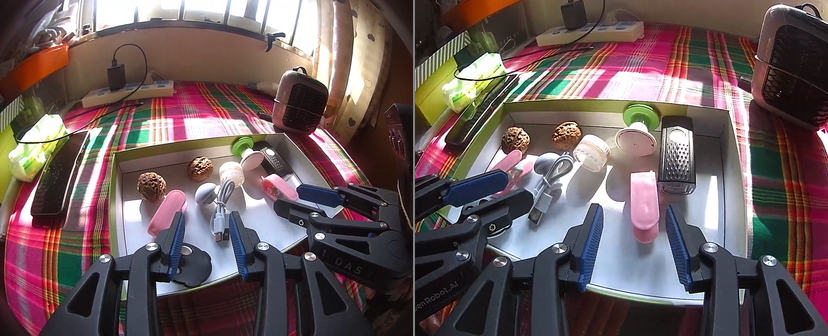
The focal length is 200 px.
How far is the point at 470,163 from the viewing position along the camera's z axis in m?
0.167

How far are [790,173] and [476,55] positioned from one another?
2.368ft

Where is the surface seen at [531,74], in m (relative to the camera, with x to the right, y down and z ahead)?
(-0.165, -0.167, 0.312)

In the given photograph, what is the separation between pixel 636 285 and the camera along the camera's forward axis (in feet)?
0.387

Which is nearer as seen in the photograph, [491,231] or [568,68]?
[491,231]

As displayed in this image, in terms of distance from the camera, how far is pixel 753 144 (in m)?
0.170

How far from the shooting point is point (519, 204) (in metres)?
0.122

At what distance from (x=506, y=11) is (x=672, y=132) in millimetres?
568

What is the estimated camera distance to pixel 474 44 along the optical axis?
371 mm

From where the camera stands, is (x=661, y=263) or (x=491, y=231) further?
(x=661, y=263)

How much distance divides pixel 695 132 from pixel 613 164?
82 mm

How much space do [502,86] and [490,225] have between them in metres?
0.279

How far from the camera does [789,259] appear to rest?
4.11 inches

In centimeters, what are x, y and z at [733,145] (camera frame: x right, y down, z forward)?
(8.4, -1.6, 13.5)

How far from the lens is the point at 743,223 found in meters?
0.099

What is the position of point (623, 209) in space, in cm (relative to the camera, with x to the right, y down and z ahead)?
(0.2, 3.1, 15.1)

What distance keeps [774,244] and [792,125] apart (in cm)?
15.4

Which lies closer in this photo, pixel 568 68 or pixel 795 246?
pixel 795 246

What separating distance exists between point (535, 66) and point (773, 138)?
0.401 meters

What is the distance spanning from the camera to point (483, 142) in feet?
0.592

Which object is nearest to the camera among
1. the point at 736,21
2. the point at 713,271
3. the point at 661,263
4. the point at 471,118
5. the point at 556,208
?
the point at 713,271

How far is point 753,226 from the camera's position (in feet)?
0.417

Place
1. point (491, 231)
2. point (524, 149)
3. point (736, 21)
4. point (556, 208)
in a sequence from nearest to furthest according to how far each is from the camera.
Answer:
1. point (491, 231)
2. point (556, 208)
3. point (524, 149)
4. point (736, 21)
